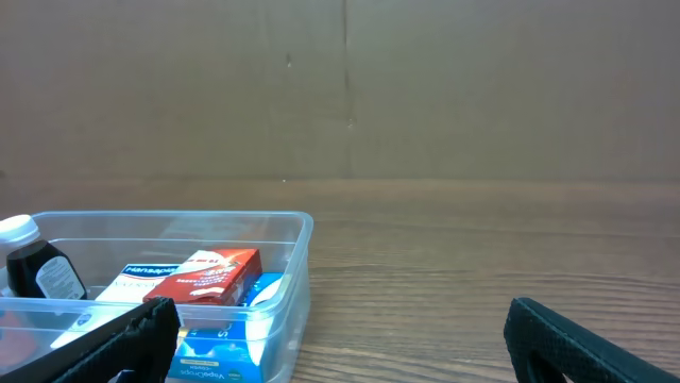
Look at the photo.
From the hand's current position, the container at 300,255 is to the left.
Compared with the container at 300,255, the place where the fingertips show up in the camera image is lower.
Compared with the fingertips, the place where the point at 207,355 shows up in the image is lower.
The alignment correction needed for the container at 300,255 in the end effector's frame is 1.2 inches left and 3.4 inches down.
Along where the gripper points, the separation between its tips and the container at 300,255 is 6.0 inches.
